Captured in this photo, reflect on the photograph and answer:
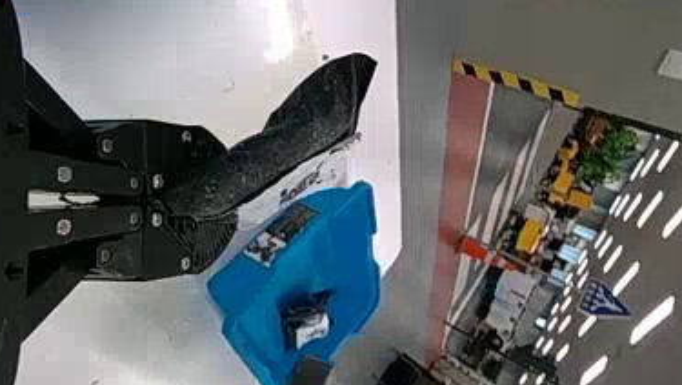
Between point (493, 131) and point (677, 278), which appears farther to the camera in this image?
point (677, 278)

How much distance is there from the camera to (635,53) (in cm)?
188.5

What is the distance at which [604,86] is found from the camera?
6.788ft

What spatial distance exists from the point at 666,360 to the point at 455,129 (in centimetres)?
374.7

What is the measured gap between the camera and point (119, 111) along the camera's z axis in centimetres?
29.0

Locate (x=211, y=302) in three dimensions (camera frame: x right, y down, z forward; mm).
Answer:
(-146, 126, 451)

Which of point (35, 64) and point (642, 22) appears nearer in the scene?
point (35, 64)

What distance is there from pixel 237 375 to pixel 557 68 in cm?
232.6

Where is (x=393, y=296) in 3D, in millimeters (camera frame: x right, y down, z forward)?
(512, 1011, 3759)

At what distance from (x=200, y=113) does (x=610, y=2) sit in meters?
2.212

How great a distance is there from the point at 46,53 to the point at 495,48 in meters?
2.487

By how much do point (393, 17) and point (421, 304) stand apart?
4583 millimetres

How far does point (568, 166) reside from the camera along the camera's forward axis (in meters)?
9.075

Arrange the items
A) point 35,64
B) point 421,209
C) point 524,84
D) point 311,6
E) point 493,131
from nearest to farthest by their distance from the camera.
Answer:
point 35,64 < point 311,6 < point 524,84 < point 421,209 < point 493,131

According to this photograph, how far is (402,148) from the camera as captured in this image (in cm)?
256.8

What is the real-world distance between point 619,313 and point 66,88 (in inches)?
195.72

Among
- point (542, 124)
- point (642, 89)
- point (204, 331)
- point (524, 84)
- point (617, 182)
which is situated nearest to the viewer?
point (204, 331)

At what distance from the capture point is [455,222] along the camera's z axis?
14.699ft

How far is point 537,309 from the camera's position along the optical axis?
26.068 ft

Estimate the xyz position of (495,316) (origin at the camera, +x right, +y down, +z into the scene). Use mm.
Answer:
(3329, 2686, 8245)

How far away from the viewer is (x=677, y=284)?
4819 millimetres

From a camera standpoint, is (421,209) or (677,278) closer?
(421,209)

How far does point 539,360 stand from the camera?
750.8 centimetres
